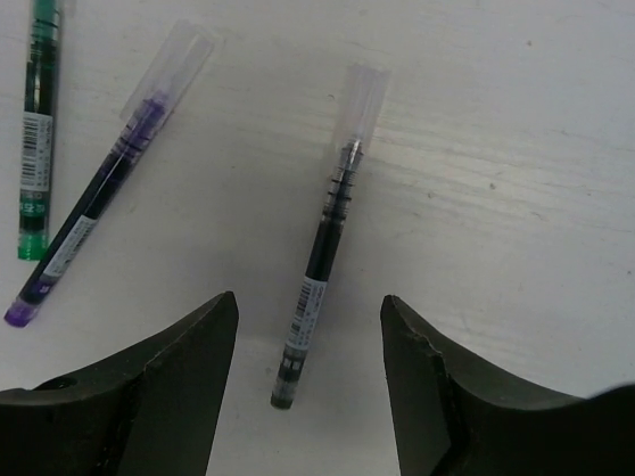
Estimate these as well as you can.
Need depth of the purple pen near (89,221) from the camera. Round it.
The camera is 0.18 metres from the purple pen near (89,221).

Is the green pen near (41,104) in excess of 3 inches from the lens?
Yep.

